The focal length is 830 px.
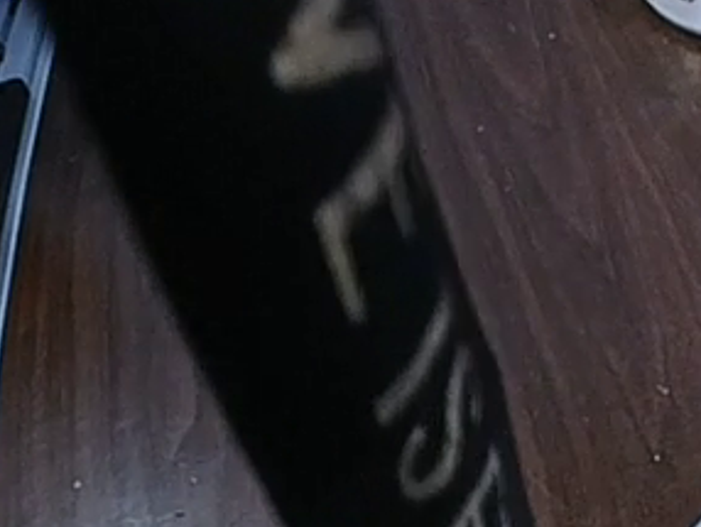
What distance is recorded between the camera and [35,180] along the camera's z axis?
1.417 ft

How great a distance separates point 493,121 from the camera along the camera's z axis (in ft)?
1.311

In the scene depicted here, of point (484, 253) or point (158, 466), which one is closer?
point (158, 466)

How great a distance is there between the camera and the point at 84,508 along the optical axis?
0.311 meters

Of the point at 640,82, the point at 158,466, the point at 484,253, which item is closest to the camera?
the point at 158,466

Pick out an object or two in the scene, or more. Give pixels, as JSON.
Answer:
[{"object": "ribbon", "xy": [346, 219]}]

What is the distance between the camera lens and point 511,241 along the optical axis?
0.354 metres

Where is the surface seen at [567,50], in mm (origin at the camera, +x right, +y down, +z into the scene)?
(115, -114, 423)

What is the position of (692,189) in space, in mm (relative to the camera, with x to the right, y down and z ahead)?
(155, -34, 355)

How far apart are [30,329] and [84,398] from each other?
53 mm

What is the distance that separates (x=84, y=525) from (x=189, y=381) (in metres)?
0.074

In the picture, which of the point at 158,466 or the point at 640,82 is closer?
the point at 158,466

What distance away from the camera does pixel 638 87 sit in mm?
398

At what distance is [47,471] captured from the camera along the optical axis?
32.4 cm

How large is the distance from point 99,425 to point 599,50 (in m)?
0.310

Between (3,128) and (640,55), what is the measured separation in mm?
359

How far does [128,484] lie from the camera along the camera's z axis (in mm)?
315

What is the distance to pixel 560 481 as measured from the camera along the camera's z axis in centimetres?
28.8
